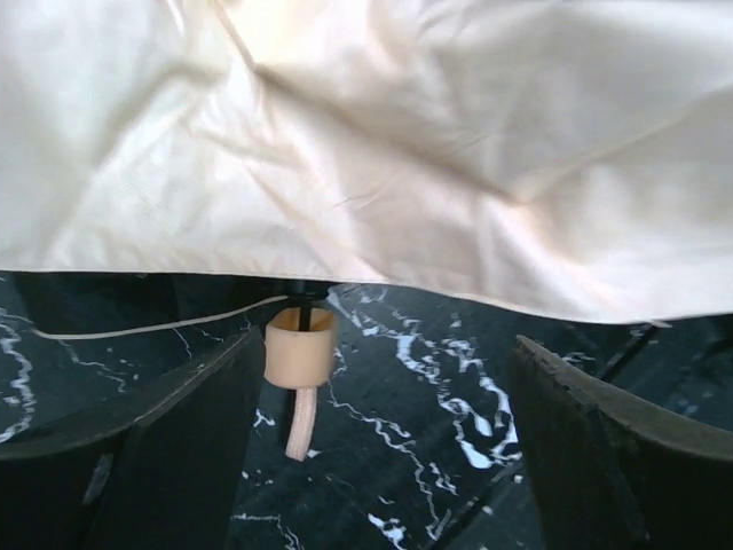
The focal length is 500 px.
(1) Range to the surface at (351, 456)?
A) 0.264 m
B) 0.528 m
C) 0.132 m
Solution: A)
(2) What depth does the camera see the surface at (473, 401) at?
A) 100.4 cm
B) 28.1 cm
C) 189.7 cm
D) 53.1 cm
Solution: B)
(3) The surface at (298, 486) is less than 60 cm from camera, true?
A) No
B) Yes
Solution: B)
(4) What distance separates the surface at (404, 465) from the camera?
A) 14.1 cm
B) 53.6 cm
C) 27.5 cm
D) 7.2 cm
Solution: C)
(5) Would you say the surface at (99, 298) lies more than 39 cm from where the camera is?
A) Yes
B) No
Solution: B)
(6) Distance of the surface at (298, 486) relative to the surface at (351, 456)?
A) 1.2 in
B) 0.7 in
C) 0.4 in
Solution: A)
